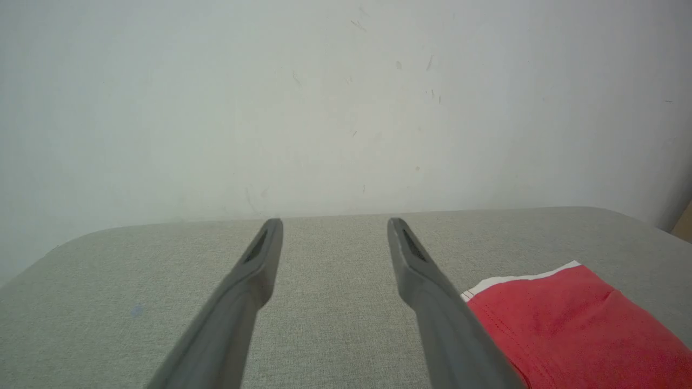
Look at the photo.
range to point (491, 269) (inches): 12.8
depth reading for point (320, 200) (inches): 25.2
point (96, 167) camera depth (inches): 21.4
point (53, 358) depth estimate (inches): 8.6
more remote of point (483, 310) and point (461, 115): point (461, 115)
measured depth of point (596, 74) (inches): 22.7
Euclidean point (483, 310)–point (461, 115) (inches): 18.9
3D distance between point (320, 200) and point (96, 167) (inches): 19.0
